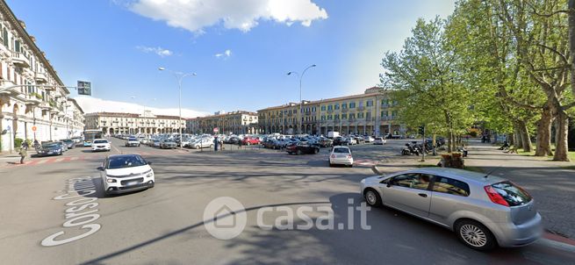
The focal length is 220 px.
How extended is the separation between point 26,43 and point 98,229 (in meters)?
45.9

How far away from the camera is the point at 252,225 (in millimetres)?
4875

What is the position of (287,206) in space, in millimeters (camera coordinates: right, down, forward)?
(0, 2053, 6129)

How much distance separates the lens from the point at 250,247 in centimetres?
394

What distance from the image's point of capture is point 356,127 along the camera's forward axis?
66.9 metres

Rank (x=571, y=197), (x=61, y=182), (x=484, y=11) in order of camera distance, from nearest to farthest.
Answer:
(x=571, y=197), (x=61, y=182), (x=484, y=11)

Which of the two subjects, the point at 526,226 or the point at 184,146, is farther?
the point at 184,146

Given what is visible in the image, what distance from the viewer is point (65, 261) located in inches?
140

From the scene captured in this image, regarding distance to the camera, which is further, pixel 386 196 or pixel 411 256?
pixel 386 196

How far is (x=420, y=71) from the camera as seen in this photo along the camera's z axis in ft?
51.6

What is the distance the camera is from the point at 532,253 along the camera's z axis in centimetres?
387

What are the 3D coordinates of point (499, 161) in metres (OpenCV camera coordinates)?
(15.05, 2.02, 15.69)

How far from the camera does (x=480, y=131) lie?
6788 centimetres

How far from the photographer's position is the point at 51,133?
41.9 metres

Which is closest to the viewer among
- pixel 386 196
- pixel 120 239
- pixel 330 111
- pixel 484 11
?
pixel 120 239

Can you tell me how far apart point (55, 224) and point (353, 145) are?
119 feet

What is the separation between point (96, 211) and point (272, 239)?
5.08 meters

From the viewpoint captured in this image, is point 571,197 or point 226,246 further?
point 571,197

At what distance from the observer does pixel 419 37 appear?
54.4 feet

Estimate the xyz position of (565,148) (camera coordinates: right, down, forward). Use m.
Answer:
(18.75, 1.09, 14.92)

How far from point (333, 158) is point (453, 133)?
410 inches

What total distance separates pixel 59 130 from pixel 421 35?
71.4 m

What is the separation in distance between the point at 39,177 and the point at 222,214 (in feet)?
36.0
